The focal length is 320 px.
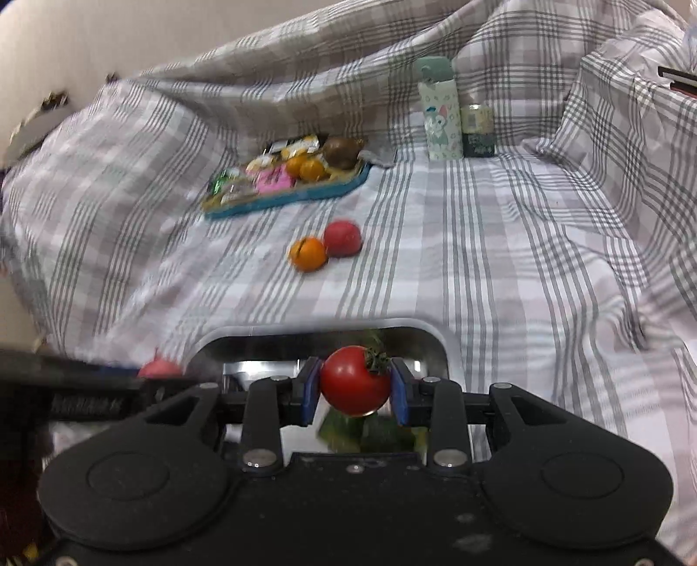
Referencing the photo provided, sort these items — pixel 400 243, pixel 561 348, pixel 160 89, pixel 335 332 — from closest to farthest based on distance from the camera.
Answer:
pixel 561 348, pixel 335 332, pixel 400 243, pixel 160 89

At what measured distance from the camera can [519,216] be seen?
1.117ft

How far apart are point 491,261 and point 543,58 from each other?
38.8 centimetres

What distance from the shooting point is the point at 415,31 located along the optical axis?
448 millimetres

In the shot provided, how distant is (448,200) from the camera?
411 mm

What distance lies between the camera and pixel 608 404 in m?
0.120

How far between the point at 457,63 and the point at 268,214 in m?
0.408

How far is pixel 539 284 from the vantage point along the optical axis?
27.1cm

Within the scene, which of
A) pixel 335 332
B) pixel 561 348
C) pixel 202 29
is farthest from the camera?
pixel 202 29

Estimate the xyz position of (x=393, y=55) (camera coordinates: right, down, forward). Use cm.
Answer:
(6.1, -39.4, 44.9)

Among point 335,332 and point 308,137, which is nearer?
point 335,332

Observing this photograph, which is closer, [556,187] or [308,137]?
[556,187]

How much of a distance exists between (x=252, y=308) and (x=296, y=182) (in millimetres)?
249

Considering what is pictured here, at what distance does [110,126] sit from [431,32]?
0.643 meters

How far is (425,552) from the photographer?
3.5cm

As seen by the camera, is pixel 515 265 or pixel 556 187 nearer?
pixel 515 265

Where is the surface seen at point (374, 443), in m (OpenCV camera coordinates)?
(0.011, 0.102, 0.196)

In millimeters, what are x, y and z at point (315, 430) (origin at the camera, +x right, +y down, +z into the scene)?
(-33, 113, 237)

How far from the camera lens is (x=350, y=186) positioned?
470 millimetres

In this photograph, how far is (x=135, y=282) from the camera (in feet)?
1.562

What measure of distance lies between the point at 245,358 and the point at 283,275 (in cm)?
10.7

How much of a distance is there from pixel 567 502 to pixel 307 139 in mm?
672

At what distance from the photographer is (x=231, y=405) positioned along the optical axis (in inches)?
3.33
